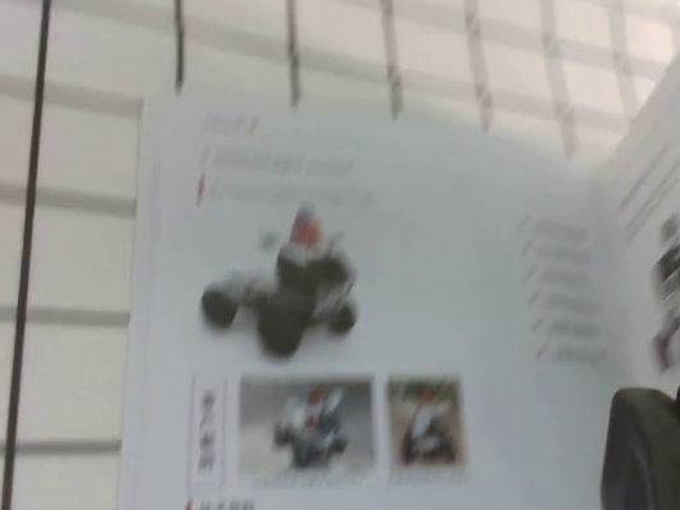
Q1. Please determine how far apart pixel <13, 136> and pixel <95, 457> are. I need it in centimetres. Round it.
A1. Around 13 cm.

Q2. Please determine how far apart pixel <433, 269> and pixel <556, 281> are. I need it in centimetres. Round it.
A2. Around 6 cm.

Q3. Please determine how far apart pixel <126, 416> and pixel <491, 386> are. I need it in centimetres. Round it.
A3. Around 14 cm.

